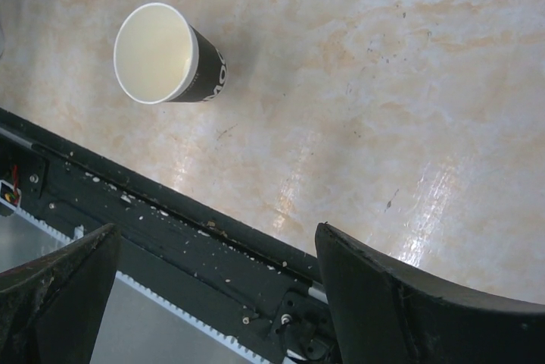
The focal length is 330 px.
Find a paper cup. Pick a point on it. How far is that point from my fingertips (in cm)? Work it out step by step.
Where the fingertips would meet: at (217, 229), depth ~ 14.9 cm
Paper cup: at (169, 62), depth ~ 37.7 cm
Forward = object depth - fingertip depth = 37.7 - 14.9 = 22.8 cm
Right of the fingertips ~ -6.2 cm
Down from the fingertips ~ -16.1 cm
Total distance = sqrt(forward**2 + right**2 + down**2) = sqrt(22.8**2 + (-6.2)**2 + (-16.1)**2) = 28.6 cm
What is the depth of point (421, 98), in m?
0.308
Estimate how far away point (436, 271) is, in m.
0.320
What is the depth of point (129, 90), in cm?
31.0
